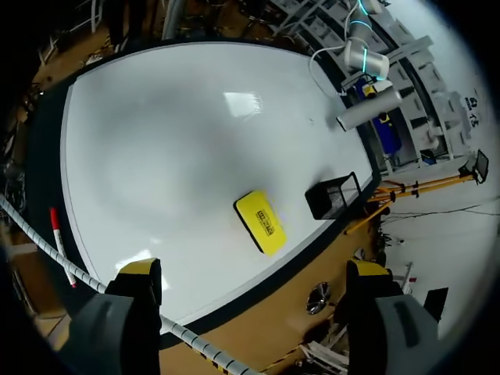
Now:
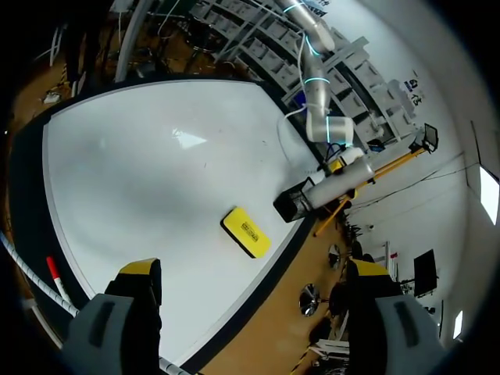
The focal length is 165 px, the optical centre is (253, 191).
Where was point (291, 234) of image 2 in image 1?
[317, 233]
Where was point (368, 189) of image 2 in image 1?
[410, 201]
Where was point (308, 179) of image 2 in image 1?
[351, 174]
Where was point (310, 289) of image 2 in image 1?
[324, 287]
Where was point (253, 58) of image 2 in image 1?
[314, 36]
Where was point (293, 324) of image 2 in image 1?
[293, 318]
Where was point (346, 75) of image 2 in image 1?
[409, 73]
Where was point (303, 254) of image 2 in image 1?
[329, 249]
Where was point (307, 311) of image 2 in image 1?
[312, 309]
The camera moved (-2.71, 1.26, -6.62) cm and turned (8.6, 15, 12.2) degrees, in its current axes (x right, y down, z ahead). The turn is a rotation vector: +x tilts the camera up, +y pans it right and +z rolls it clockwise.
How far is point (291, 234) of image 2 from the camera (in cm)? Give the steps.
Match in image 1: (317, 233)
Lens distortion: small
Corrected for the turn = (317, 233) rotated by (-8.6, -15, -12.2) degrees = (282, 247)
Parallax in y = 247 − 234 = 13 px
Pixels from centre = 247 − 191 = 56 px
Depth = (focal length × move down − pixels from centre × move ahead) ÷ parallax = (165 × 1.26 − 56 × (-6.62)) ÷ 13 = (207.9 − (-370.72)) ÷ 13 = 578.62 ÷ 13 = 44.5 cm
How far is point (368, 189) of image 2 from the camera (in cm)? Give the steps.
Match in image 1: (410, 201)
Lens distortion: too large to triangulate
Estimated depth ≈ 208.9 cm
